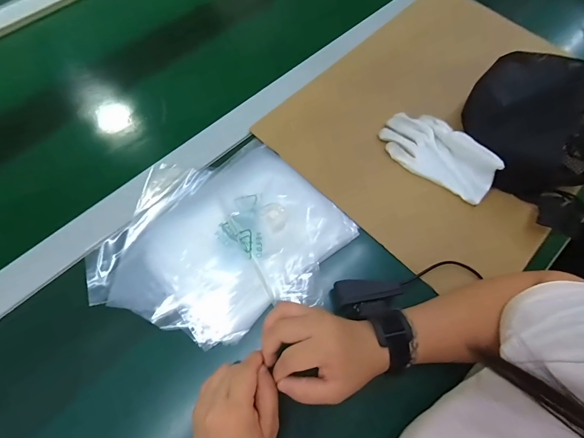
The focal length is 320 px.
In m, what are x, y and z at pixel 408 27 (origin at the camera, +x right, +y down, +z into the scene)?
(0.212, -0.349, 0.586)

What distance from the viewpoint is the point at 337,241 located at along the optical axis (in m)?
0.401

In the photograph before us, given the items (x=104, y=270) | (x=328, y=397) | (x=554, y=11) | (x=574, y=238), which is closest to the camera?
(x=328, y=397)

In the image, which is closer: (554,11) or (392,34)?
(392,34)

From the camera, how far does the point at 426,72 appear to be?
0.605m

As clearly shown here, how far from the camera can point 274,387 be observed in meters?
0.289

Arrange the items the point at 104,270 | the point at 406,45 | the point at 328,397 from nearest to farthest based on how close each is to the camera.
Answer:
the point at 328,397 < the point at 104,270 < the point at 406,45

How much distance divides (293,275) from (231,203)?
0.405 ft

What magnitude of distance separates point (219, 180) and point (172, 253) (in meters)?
0.111

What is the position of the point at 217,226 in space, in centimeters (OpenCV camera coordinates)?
(-9.2, 0.9, 39.7)

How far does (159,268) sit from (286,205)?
0.557ft

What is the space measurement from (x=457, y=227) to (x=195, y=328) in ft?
1.329

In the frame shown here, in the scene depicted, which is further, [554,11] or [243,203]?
[554,11]

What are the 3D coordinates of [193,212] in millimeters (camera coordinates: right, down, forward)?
(-124, -8, 402)

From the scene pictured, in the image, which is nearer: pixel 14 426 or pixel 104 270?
pixel 104 270

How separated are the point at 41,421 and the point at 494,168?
707 millimetres

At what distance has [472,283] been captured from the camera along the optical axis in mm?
400

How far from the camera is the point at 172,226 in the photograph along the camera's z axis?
39.3cm

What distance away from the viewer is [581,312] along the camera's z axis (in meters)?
0.233

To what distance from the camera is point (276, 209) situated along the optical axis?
0.406 meters

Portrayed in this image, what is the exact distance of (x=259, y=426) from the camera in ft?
0.873

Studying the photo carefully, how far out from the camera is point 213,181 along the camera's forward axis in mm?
425

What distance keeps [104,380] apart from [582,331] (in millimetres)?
657
